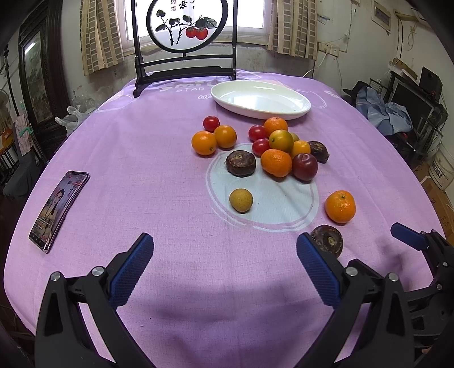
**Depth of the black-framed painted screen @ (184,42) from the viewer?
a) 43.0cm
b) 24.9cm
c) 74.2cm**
a) 43.0cm

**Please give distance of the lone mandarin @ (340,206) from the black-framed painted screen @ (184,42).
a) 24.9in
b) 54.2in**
a) 24.9in

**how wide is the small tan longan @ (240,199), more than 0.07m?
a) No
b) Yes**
a) No

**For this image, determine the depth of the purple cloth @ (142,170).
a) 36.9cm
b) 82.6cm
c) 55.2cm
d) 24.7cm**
d) 24.7cm

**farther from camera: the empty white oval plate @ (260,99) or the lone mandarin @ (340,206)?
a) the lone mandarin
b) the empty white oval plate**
b) the empty white oval plate

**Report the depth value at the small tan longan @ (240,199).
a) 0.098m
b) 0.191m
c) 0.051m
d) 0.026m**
b) 0.191m

